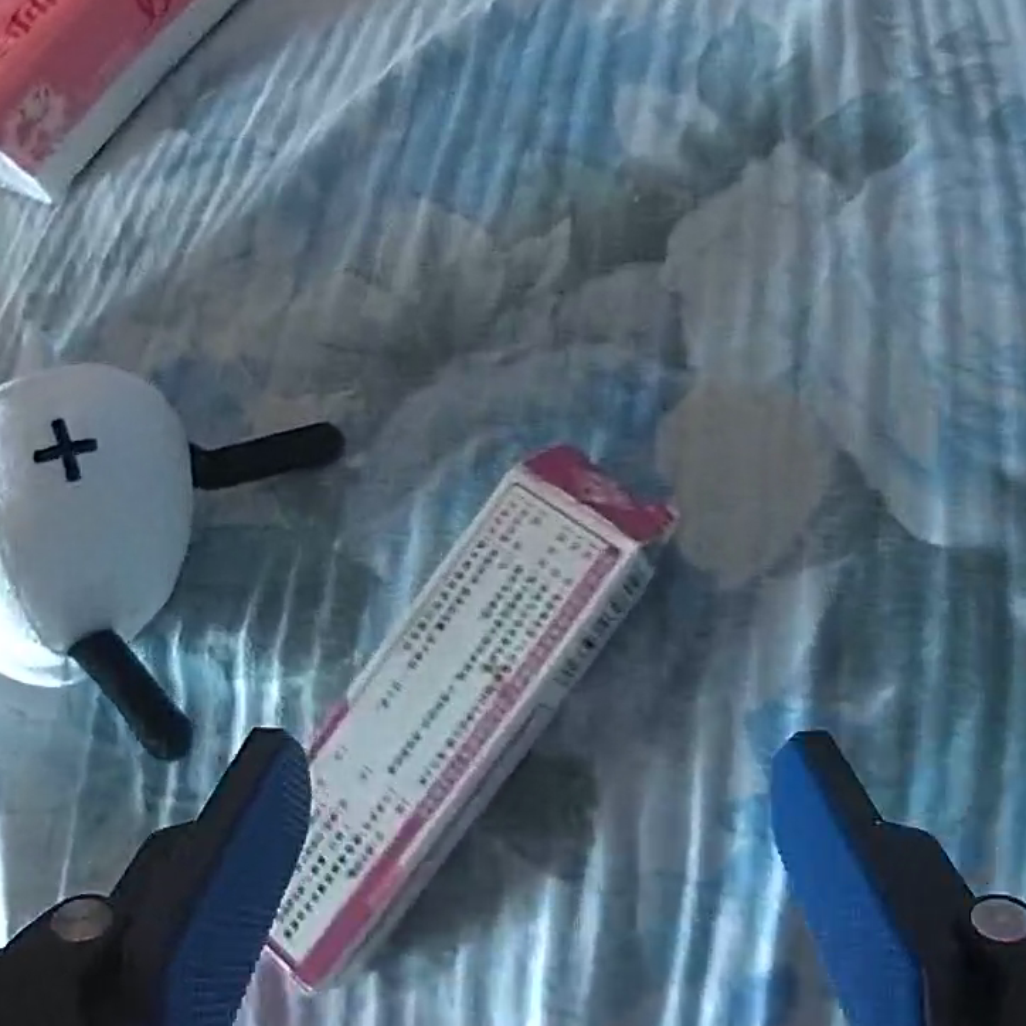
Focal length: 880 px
For the pink box at (x=475, y=710), the width is 3.2 centimeters.
From the viewpoint of this photo, the plush toy at (x=44, y=523) is 13.2 centimeters away.
